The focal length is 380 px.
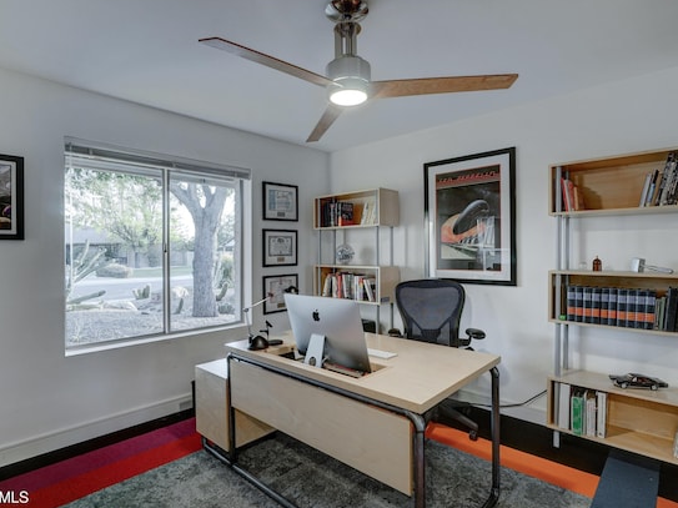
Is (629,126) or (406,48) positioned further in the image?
(629,126)

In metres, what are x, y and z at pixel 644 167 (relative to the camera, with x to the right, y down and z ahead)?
(1.95, -0.55, 2.43)

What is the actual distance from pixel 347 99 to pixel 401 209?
208 centimetres

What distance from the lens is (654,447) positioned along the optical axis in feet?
7.37

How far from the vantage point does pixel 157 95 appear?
108 inches

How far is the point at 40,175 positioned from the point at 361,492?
2.79 m

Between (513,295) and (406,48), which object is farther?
(513,295)

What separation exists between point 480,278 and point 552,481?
4.90 ft

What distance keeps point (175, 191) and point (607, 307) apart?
3308mm

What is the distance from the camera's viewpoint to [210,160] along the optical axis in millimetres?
3362

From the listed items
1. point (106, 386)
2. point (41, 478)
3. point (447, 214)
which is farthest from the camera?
point (447, 214)

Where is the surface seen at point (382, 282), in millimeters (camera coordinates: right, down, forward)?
(409, 269, 3568)

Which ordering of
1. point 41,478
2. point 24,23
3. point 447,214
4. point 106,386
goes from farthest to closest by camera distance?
point 447,214, point 106,386, point 41,478, point 24,23

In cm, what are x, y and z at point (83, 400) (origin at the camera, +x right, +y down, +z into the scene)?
(-178, 101, 264)

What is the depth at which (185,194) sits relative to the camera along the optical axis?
10.9 feet

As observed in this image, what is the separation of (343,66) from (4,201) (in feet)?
7.37

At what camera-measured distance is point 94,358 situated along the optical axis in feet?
8.85

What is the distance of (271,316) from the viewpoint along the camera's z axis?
151 inches

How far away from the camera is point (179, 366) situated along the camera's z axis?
3.14m

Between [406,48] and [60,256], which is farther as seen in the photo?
[60,256]

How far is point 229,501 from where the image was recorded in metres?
2.03

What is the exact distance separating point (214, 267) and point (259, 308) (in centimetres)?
59

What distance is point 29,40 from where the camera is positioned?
79.4 inches
